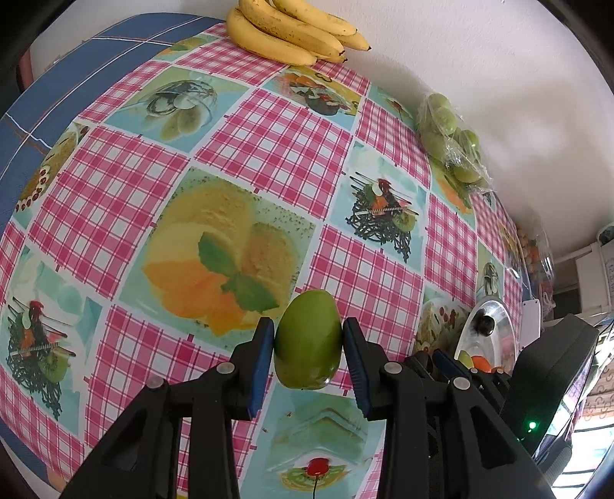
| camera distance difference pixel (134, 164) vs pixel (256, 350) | 5 cm. |
